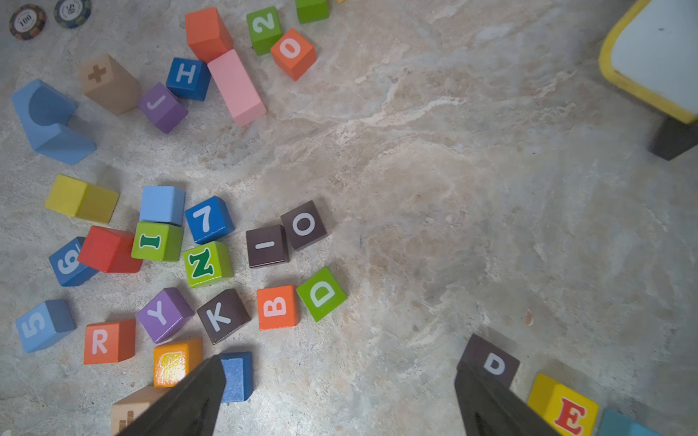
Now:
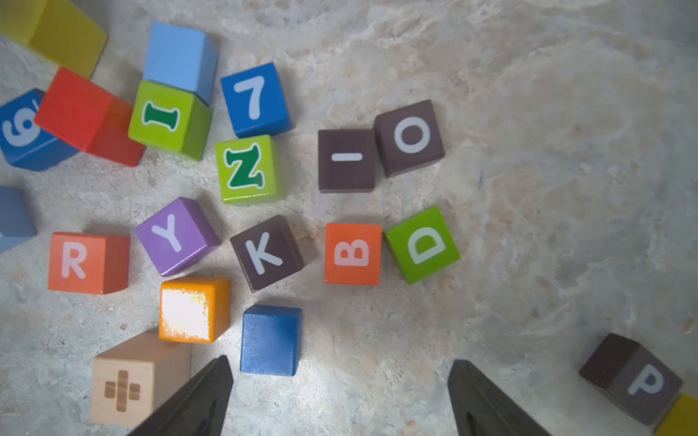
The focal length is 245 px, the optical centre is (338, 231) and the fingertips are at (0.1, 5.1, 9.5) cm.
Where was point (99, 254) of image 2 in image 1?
[115, 334]
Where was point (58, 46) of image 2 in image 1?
[91, 212]
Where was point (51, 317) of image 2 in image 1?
[85, 384]
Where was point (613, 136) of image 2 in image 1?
[444, 196]
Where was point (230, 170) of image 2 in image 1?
[192, 267]
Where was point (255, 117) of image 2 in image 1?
[206, 230]
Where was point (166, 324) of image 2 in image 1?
[158, 376]
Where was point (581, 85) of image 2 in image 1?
[415, 168]
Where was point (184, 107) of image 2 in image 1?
[163, 233]
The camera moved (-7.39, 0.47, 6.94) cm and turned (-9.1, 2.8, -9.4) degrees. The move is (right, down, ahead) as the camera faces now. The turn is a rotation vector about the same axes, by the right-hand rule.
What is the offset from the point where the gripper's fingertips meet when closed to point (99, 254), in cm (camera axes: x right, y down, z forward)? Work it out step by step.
Match in image 1: (115, 334)
Lens distortion: small
Corrected for the turn = (115, 334) rotated by (9.1, -2.8, 9.4) degrees = (91, 257)
Parallax in x = 91 - 99 = -8 px, too small to triangulate
Estimated depth: about 13.2 cm
Right of the camera = (x - centre x) * depth / focal length = (99 - 338) * 13.2 / 245 = -12.9 cm
Down from the camera = (y - centre y) * depth / focal length = (254 - 231) * 13.2 / 245 = 1.2 cm
Offset = (right, down, depth) - fingertips = (-12.9, 1.2, 13.2) - (0.1, 5.1, 9.5) = (-13.0, -3.9, 3.7) cm
Between the fingers? no
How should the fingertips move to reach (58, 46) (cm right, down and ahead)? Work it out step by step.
Match in image 1: (91, 212)
Lens distortion: small, but non-square pixels can throw off triangulation
Estimated depth: about 12.9 cm
Right of the camera: about -14.7 cm
Down from the camera: about -9.1 cm
Offset = (right, down, depth) - fingertips = (-14.7, -9.1, 12.9) - (0.1, 5.1, 9.5) = (-14.8, -14.2, 3.4) cm
Between the fingers? no
